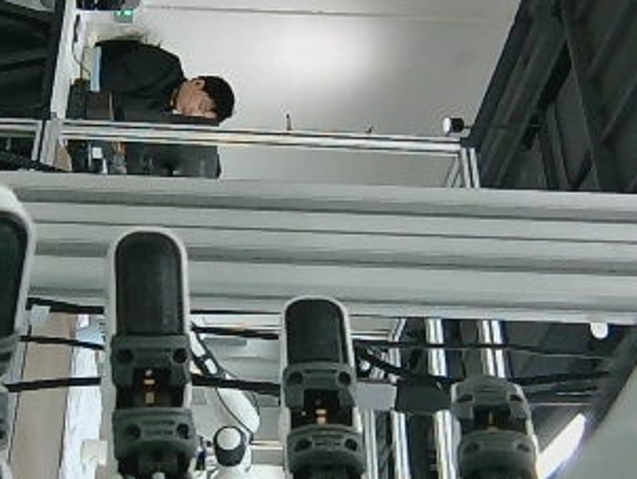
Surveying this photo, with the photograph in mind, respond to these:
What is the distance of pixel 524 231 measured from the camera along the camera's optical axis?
483 millimetres

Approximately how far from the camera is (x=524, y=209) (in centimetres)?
48.9

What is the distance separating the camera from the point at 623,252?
48.5 centimetres

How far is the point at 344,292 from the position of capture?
0.47 meters

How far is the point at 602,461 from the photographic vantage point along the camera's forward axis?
0.08 m

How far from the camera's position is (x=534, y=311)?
0.48 metres

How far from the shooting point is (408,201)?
0.48 meters

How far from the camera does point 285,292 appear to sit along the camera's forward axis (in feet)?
1.52

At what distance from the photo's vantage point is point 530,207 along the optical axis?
49.0 centimetres

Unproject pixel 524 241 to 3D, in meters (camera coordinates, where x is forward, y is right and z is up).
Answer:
(0.480, 0.098, -0.001)

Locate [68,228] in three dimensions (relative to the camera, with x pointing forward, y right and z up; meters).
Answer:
(0.460, -0.119, 0.005)

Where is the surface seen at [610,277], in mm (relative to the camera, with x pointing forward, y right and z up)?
(483, 139, -19)
